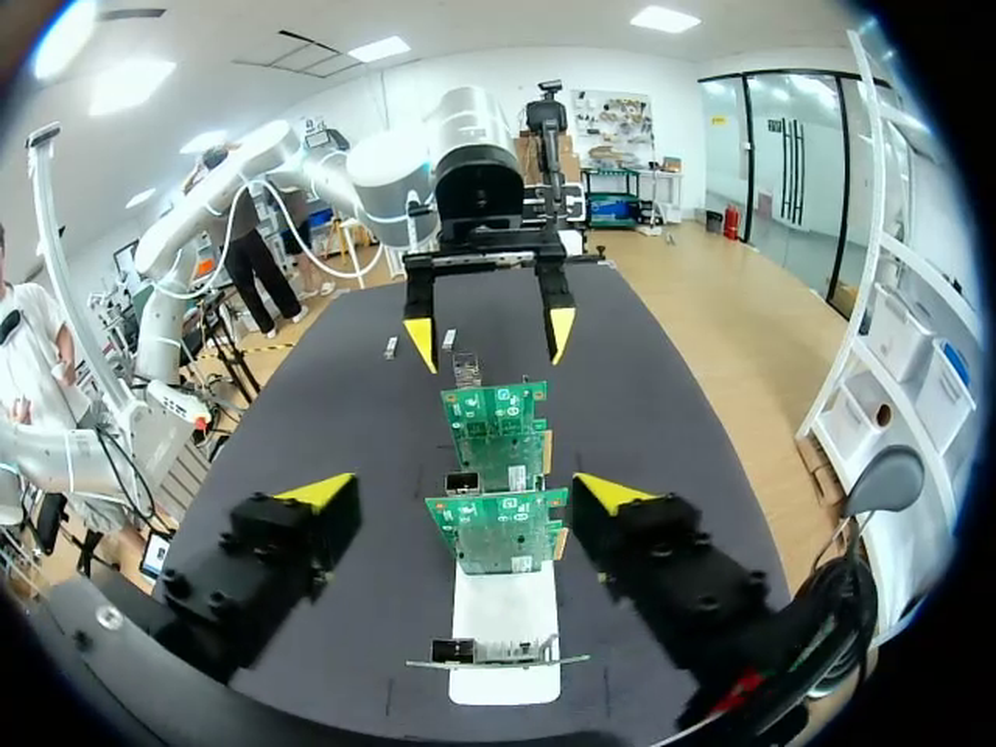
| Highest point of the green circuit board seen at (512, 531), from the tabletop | 14.3 cm |
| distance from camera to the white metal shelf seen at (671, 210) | 336.0 cm |
